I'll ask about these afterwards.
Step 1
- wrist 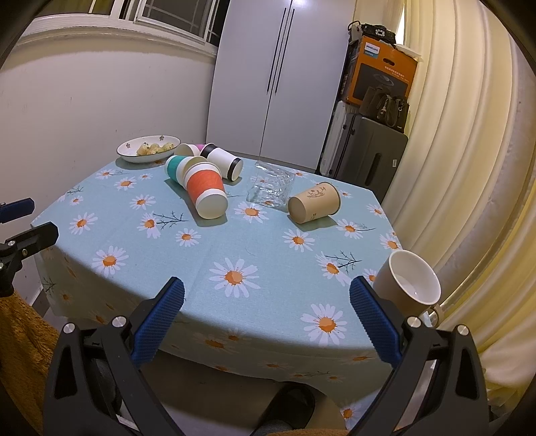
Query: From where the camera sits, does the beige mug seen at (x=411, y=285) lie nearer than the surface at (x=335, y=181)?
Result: yes
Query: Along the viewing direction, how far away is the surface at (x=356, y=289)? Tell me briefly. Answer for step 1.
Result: That's 101 millimeters.
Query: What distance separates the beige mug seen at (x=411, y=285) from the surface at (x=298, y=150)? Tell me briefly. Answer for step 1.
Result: They're about 1535 millimeters apart.
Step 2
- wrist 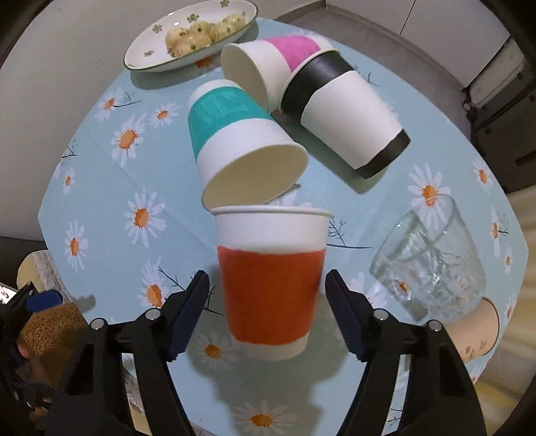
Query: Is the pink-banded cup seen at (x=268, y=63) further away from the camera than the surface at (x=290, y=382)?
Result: no
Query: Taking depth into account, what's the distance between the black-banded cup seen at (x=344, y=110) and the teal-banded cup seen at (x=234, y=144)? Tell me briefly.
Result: They're about 78 millimeters apart.
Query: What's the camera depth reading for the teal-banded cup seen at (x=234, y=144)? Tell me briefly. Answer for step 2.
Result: I'd estimate 99 millimeters.
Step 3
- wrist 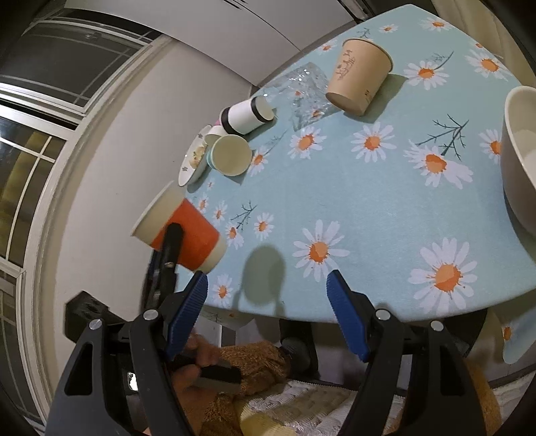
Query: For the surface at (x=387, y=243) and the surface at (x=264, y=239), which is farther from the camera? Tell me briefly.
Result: The surface at (x=264, y=239), I'd say.
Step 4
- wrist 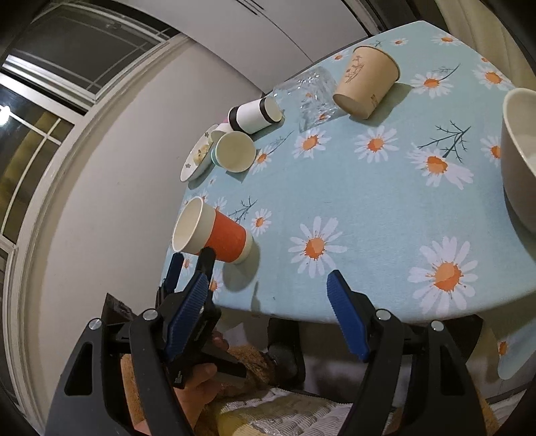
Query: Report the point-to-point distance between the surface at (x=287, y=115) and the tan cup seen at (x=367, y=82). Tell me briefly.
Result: roughly 201 millimeters
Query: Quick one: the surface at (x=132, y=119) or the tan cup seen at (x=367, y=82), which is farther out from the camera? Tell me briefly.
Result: Probably the surface at (x=132, y=119).
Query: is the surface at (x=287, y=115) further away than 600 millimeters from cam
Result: no
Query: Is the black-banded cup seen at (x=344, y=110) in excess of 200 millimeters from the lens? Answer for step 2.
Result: no
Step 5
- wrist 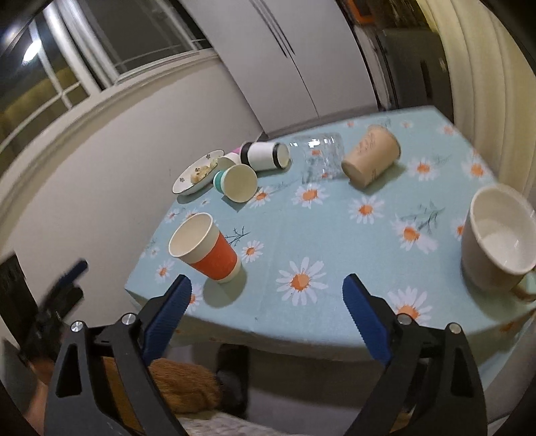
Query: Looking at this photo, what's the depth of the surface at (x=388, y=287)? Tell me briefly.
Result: It's about 181 millimeters away.
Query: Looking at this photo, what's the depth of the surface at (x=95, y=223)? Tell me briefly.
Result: Roughly 568 millimeters from the viewpoint.
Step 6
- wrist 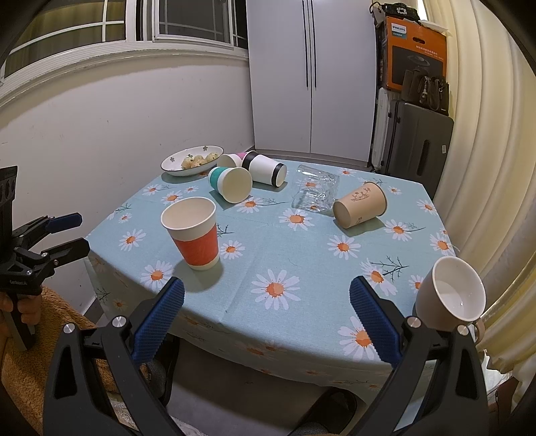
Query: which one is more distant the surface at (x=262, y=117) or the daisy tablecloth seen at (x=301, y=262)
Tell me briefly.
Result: The surface at (x=262, y=117) sits farther back.
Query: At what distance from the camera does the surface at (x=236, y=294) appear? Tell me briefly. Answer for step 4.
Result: The depth is 262 millimeters.
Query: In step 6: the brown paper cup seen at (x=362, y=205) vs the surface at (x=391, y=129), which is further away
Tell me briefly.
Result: That would be the surface at (x=391, y=129).
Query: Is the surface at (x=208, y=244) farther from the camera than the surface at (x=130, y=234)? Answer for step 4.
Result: no
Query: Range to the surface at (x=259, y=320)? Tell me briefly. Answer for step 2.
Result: Maybe 100 millimeters.
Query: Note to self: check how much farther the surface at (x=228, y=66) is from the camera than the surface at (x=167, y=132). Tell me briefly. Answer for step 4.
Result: 408 millimeters behind.
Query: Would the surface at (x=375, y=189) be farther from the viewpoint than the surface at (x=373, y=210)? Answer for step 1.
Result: yes
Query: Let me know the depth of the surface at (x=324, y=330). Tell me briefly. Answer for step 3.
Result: The depth is 571 millimeters.
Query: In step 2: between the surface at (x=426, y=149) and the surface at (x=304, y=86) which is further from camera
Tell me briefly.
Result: I'd go with the surface at (x=426, y=149).
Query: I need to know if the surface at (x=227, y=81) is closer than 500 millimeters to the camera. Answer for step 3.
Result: no
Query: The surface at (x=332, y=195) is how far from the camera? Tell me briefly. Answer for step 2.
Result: The depth is 165 millimeters.
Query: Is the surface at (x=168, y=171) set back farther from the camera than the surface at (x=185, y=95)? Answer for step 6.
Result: no
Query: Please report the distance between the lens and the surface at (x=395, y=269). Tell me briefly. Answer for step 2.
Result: That's 153 millimeters.
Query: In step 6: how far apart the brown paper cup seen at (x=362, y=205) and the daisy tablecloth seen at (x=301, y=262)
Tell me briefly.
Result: 142 millimeters or so.
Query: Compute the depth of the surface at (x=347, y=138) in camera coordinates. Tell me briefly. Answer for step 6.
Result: It's 1443 millimeters away.
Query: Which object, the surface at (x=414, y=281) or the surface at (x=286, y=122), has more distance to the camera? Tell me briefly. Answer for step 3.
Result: The surface at (x=286, y=122) is further.
